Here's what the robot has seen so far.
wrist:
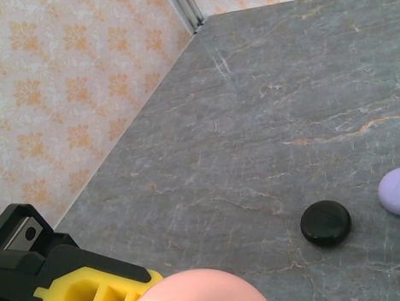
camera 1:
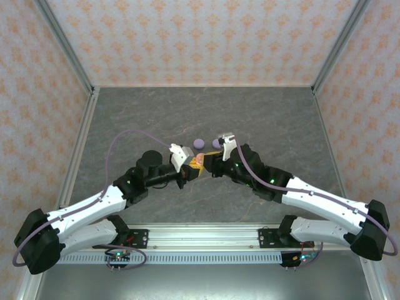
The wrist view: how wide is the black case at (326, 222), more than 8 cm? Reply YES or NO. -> NO.
